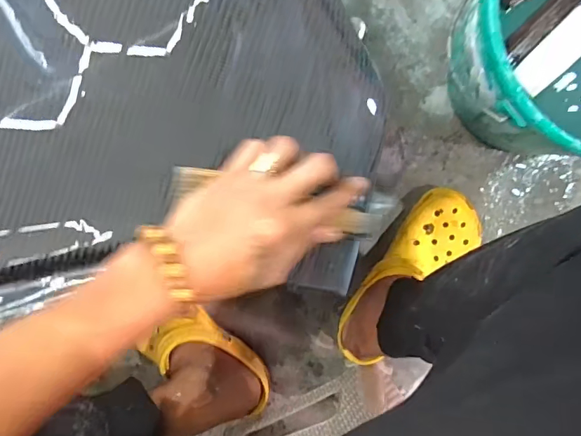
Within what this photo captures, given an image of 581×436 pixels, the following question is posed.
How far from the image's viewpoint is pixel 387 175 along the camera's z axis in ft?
2.082

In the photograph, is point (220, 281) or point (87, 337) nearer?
point (87, 337)

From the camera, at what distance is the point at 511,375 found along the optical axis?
0.278 metres

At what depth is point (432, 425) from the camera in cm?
30.1

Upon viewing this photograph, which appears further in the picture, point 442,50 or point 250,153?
point 442,50

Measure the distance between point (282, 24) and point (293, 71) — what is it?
0.038 meters

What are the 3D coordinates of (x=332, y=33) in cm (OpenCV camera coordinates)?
(3.3, -14.8, 35.9)

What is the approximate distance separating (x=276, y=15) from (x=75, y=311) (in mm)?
259

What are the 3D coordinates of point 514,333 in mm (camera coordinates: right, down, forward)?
(138, 71, 281)

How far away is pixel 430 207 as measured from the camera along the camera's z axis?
60.0 cm

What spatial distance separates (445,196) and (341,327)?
22.6cm

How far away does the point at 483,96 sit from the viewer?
0.466 meters

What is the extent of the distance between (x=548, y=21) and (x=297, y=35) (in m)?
0.248

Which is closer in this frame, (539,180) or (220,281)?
(220,281)

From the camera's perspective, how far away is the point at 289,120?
0.364 metres

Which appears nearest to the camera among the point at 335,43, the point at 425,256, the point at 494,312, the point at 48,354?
the point at 48,354

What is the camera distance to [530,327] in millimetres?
277

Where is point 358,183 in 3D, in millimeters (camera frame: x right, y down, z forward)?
(53, -27, 355)

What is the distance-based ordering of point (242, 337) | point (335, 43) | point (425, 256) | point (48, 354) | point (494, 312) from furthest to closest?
1. point (242, 337)
2. point (425, 256)
3. point (335, 43)
4. point (494, 312)
5. point (48, 354)

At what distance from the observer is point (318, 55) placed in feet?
1.177

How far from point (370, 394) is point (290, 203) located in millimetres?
363

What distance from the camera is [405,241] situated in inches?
23.51

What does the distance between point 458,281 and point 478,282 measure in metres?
0.030
